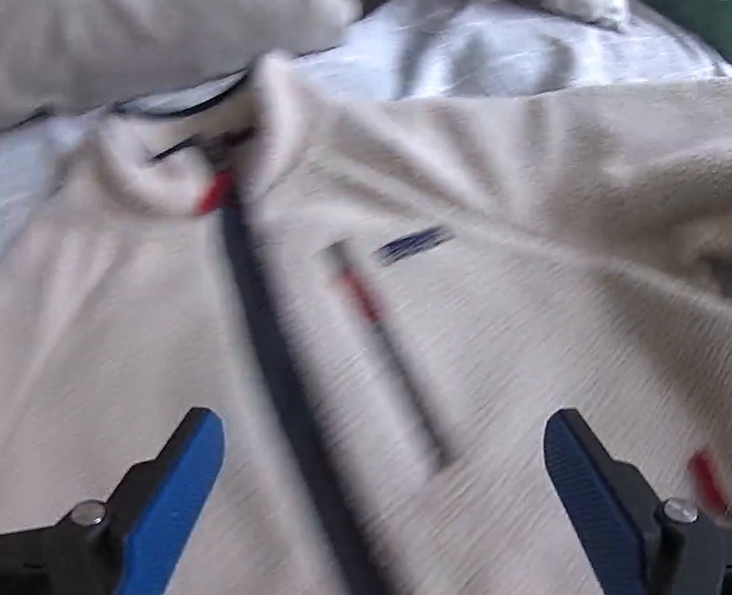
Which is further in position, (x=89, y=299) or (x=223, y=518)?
(x=89, y=299)

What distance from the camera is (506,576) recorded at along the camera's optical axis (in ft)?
0.63

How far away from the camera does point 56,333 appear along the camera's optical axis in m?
0.28

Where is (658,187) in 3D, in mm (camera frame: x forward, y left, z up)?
(289, -209, 79)

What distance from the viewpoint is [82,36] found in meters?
0.34

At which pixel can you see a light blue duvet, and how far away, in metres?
(480, 49), 0.423 metres

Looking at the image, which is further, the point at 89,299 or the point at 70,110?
the point at 70,110

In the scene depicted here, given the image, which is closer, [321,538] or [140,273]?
[321,538]

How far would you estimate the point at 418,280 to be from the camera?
281 millimetres

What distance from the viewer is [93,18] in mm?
329

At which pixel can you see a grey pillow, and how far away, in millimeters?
(76, 11), 319 millimeters

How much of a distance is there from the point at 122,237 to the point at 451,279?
23.3cm

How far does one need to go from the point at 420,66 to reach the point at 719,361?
1.187 feet

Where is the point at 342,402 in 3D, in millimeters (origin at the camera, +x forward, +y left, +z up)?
(244, 12, -55)

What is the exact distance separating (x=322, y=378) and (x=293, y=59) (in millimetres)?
307

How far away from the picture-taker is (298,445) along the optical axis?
23.3 cm

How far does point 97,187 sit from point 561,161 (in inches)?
13.85

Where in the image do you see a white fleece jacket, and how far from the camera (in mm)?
(480, 266), 282 mm

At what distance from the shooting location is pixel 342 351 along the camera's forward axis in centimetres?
25.9

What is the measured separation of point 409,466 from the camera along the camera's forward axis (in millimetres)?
226
